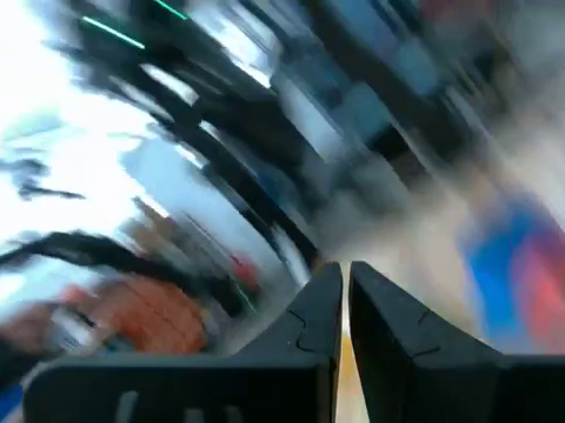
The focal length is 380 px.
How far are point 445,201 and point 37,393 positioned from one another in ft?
2.396

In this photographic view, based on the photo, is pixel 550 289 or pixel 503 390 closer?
pixel 503 390

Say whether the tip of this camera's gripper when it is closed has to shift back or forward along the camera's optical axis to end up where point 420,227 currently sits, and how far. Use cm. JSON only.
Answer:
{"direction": "forward", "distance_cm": 56.8}

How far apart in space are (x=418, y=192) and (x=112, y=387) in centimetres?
87.3

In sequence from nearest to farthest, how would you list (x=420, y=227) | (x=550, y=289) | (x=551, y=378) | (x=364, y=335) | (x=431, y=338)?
(x=551, y=378), (x=431, y=338), (x=364, y=335), (x=550, y=289), (x=420, y=227)

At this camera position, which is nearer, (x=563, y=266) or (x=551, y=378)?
(x=551, y=378)

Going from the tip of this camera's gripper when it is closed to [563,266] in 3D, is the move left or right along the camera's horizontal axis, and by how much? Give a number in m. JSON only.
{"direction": "right", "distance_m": 0.238}

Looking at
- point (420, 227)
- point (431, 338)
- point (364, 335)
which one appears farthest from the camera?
point (420, 227)

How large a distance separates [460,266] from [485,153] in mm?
348

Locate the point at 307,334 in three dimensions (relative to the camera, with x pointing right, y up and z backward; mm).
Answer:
(4, -21, -64)

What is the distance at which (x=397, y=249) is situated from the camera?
0.678 m

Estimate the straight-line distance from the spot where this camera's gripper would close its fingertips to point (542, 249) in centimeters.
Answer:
32.2

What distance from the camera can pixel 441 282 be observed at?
1.598 feet

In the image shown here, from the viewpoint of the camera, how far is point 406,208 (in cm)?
81.6

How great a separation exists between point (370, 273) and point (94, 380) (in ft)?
0.232

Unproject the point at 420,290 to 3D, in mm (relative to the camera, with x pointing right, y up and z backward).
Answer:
(189, -108, -508)

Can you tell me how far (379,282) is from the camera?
8.7 cm

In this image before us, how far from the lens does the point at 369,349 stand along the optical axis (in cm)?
7.9

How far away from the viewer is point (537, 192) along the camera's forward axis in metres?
0.489

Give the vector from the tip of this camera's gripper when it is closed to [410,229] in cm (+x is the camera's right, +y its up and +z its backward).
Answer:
(22.3, -1.5, -59.5)

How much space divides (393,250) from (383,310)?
2.112 feet

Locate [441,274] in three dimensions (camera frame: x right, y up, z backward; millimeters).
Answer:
(217, -85, -502)

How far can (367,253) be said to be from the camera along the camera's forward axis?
77.0 cm

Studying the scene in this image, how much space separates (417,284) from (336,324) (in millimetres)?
504

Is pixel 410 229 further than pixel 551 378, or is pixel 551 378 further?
pixel 410 229

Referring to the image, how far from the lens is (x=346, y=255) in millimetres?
847

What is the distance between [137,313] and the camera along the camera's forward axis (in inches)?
130.88
